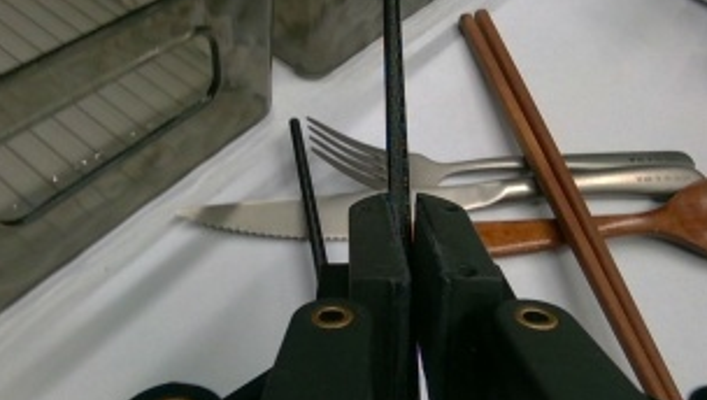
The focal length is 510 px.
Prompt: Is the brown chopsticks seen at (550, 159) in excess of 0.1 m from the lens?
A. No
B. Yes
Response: B

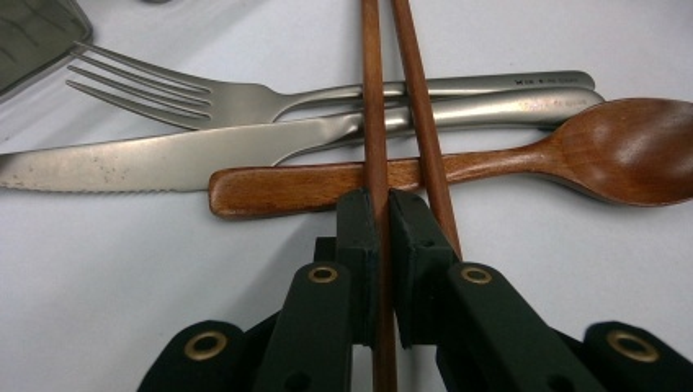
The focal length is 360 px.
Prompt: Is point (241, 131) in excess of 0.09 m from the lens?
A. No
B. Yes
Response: B

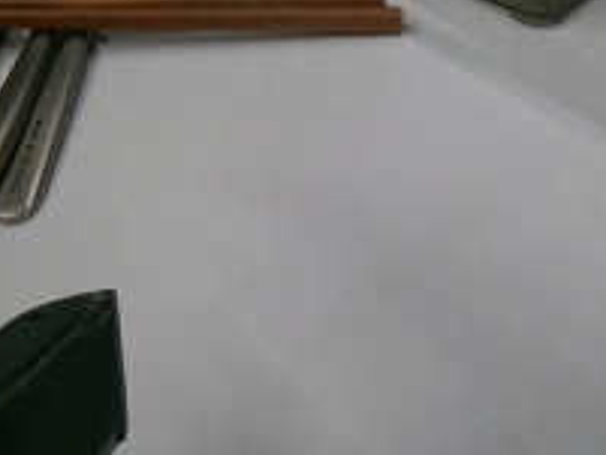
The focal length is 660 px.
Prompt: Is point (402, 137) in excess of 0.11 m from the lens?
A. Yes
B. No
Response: A

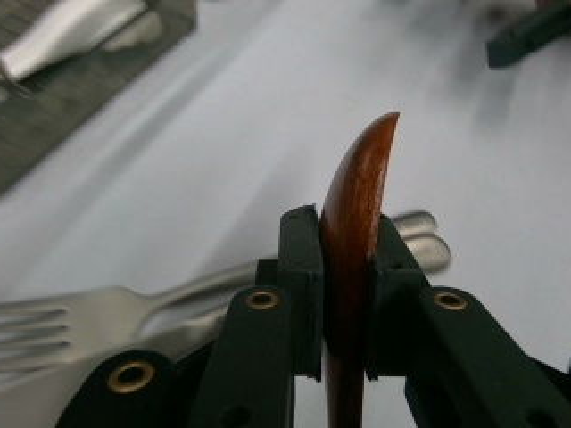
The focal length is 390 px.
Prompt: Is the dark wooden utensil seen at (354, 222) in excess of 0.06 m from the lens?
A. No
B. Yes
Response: B

